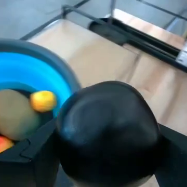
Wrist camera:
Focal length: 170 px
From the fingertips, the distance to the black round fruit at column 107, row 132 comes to 3.8 cm.
